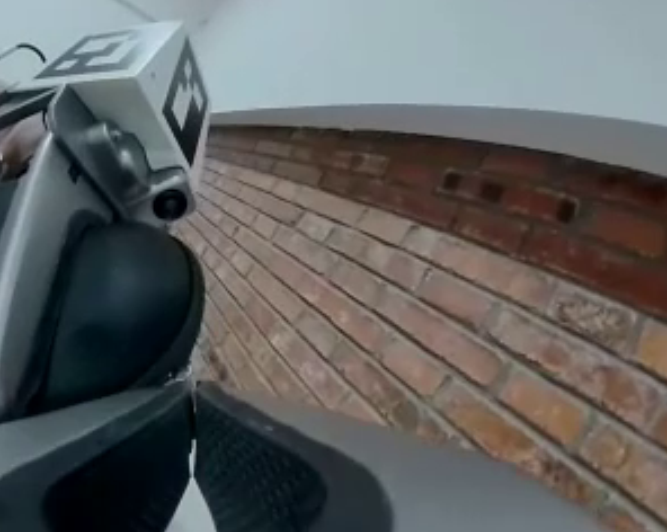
The distance from the camera to pixel (x=21, y=95) is 84 mm.
The distance from the camera to pixel (x=454, y=48) is 501 mm.
The distance from the camera to pixel (x=433, y=402) is 498 mm.
The distance from the camera to pixel (x=487, y=170) is 571 mm.
